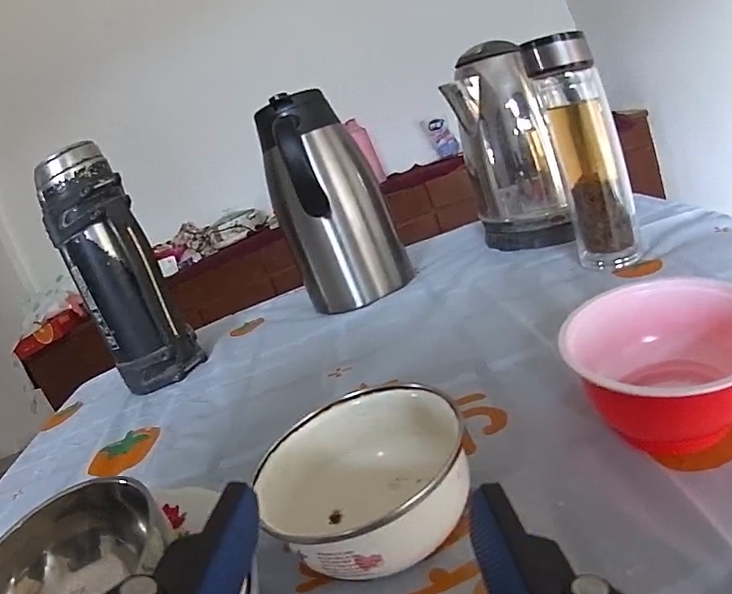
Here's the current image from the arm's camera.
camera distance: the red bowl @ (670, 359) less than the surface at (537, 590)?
No
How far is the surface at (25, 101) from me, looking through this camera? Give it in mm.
2366 millimetres
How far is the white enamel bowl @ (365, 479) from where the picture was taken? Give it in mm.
260 millimetres
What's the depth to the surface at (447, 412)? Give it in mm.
222 millimetres
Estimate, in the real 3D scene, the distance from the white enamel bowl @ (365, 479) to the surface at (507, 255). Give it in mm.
370 millimetres
